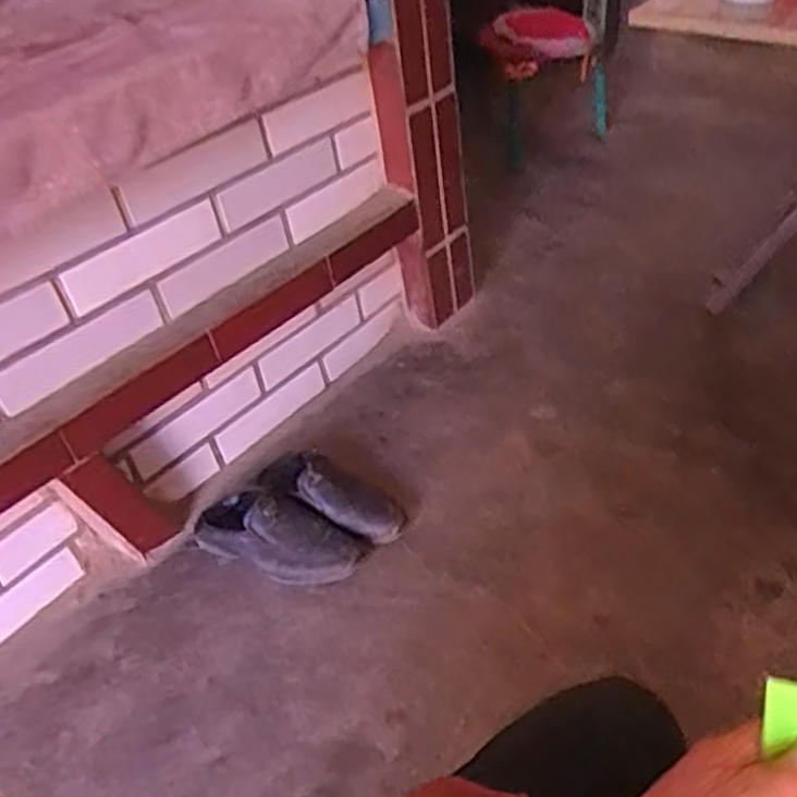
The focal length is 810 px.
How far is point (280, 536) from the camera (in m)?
1.099
